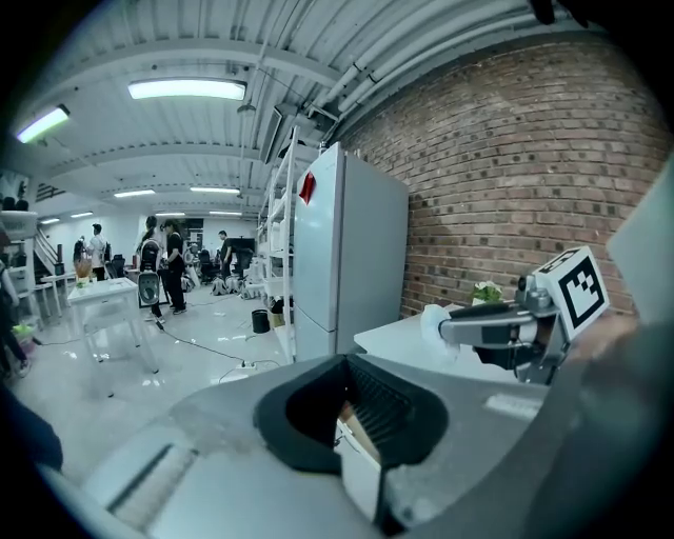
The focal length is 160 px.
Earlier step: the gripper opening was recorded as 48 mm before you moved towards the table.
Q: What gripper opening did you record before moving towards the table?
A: The gripper opening was recorded as 48 mm.
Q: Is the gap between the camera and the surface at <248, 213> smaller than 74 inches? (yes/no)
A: No
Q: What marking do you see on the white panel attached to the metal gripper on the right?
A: A black-and-white square fiducial marker
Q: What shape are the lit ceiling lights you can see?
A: The ceiling lights are long, narrow rectangles.
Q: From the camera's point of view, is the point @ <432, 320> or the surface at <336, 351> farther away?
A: The surface at <336, 351>
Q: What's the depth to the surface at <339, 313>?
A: 27.6 inches
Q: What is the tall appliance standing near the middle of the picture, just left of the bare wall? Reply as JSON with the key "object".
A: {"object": "refrigerator"}
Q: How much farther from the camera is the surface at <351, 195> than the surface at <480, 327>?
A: 20.6 inches
